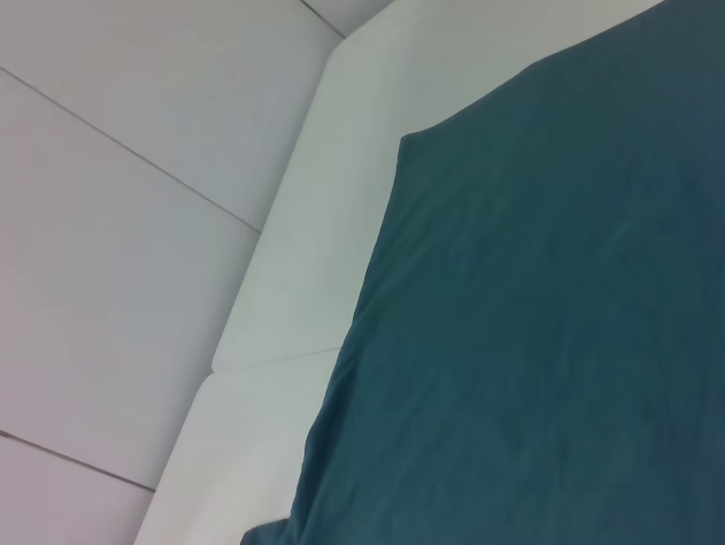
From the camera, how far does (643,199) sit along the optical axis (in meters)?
0.471

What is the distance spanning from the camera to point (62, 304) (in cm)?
85.0

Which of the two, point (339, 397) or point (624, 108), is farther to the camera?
point (339, 397)

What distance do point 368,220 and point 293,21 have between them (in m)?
0.516

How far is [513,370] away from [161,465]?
56.4 cm

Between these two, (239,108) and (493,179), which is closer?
(493,179)

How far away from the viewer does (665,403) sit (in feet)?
1.257

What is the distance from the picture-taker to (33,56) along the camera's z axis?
2.889 feet

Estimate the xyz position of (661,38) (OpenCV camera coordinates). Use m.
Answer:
(0.231, -0.181, 0.543)

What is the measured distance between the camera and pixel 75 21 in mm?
919

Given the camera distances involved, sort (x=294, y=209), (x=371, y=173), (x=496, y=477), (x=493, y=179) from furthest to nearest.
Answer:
1. (x=294, y=209)
2. (x=371, y=173)
3. (x=493, y=179)
4. (x=496, y=477)

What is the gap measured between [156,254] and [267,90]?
32.8cm

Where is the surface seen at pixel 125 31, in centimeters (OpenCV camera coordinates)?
(-32.1, -32.7, 95.9)

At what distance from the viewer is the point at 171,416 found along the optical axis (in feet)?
2.960

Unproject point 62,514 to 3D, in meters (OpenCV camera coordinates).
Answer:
(-0.344, 0.278, 0.808)

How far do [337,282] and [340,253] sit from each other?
0.141 feet

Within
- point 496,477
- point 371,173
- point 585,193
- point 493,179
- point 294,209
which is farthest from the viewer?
point 294,209

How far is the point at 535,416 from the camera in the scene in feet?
1.475

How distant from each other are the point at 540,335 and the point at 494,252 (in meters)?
0.105

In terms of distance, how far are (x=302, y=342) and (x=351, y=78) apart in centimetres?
47.7

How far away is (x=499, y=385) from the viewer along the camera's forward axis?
0.489 m

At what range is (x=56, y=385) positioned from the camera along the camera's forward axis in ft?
2.721

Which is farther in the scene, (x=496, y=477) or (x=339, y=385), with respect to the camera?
(x=339, y=385)
